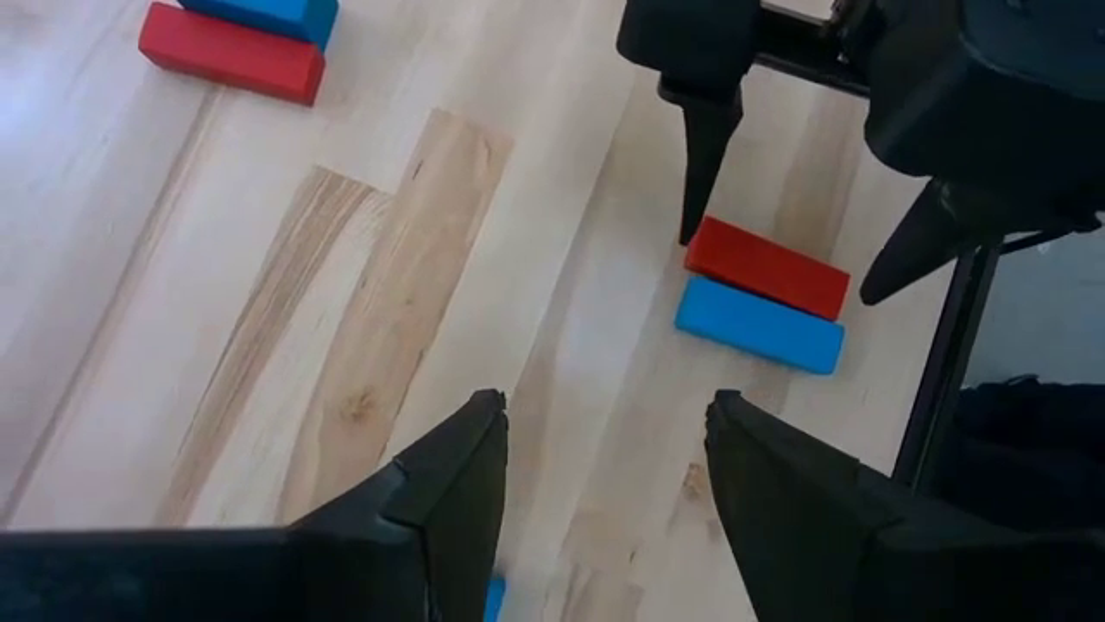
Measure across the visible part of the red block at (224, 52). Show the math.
Physical span: about 7.9 cm
Edge pixels: (142, 30), (320, 78)
Span in the image = sqrt((320 - 142)^2 + (78 - 30)^2) = 184 px
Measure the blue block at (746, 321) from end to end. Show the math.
Physical span: about 7.7 cm
Edge pixels: (683, 300), (838, 352)
Span in the image = sqrt((838 - 683)^2 + (352 - 300)^2) = 163 px
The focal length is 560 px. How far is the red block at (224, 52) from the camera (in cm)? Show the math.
Distance = focal length * physical span / span in the image = 560 * 7.9 / 184 = 24.0 cm
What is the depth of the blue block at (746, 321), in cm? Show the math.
Distance = focal length * physical span / span in the image = 560 * 7.7 / 163 = 26.5 cm
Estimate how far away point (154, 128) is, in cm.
26.0
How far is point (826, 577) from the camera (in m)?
0.066
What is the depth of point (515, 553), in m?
0.256
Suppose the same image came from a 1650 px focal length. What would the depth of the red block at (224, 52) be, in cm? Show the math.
Distance = focal length * physical span / span in the image = 1650 * 7.9 / 184 = 70.8 cm
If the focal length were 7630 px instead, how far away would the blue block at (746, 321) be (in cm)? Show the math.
Distance = focal length * physical span / span in the image = 7630 * 7.7 / 163 = 360.4 cm
